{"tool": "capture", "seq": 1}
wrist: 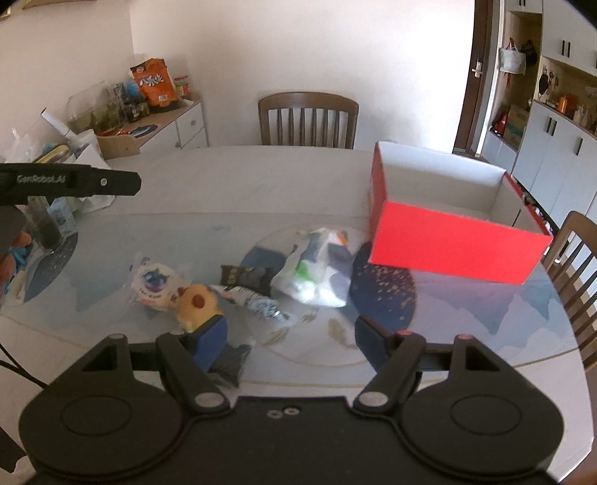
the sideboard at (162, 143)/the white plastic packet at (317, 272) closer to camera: The white plastic packet
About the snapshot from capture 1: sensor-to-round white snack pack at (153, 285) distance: 0.313m
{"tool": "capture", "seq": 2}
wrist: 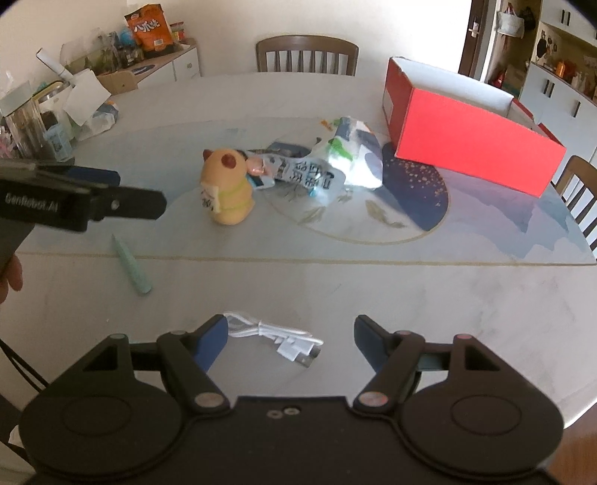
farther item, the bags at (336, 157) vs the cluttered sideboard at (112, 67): The cluttered sideboard
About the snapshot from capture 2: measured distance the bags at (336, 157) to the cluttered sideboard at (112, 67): 1.037m
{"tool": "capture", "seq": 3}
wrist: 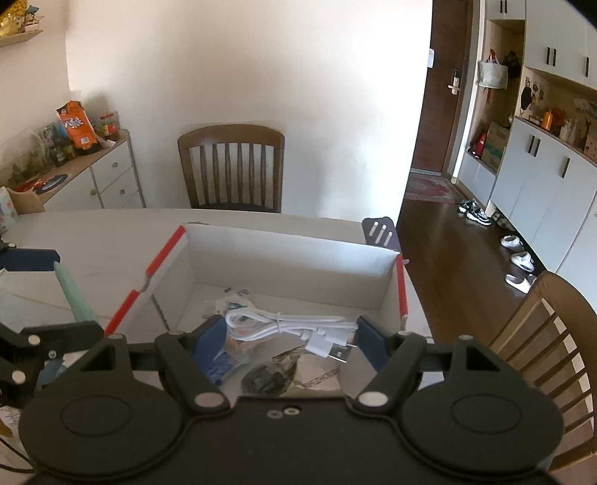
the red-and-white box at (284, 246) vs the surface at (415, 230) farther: The surface at (415, 230)
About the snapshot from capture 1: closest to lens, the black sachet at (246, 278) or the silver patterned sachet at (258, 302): The silver patterned sachet
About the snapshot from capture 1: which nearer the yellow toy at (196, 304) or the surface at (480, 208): The yellow toy at (196, 304)
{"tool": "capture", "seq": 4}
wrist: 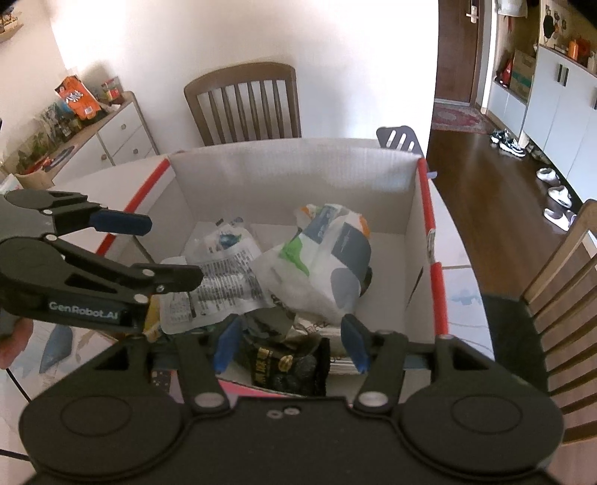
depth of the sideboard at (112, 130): 0.847m
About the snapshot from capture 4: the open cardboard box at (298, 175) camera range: 0.273m
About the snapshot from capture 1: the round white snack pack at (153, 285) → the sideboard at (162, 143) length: 0.747m
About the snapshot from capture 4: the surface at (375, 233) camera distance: 0.306m
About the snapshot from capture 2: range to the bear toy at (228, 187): 0.223m
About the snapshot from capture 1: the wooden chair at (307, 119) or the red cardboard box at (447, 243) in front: The red cardboard box
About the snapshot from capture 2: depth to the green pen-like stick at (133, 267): 0.232m
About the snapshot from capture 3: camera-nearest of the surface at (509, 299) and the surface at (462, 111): The surface at (509, 299)
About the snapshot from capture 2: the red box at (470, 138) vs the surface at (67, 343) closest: The surface at (67, 343)
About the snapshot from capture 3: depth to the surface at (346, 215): 1.292m
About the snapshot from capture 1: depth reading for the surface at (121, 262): 0.389m
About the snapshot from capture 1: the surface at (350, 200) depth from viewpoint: 0.498m
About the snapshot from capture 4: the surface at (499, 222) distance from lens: 1.213m
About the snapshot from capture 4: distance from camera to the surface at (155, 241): 0.278m
